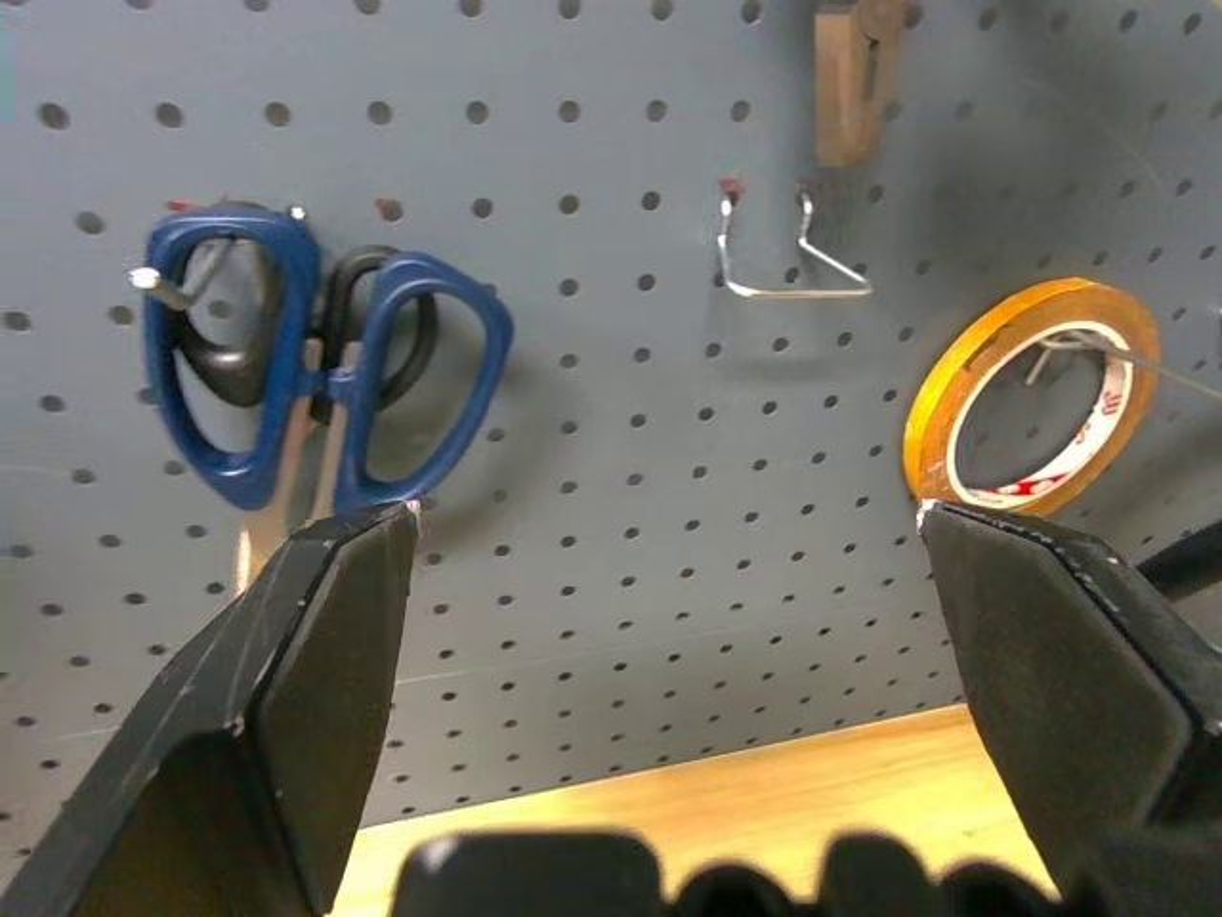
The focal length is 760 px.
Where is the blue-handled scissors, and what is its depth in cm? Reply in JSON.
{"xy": [252, 478], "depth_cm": 20.2}
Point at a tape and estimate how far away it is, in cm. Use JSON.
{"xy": [1072, 304], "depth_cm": 26.3}
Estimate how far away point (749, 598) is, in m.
0.32
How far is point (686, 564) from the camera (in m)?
0.30
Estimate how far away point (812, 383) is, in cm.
26.6
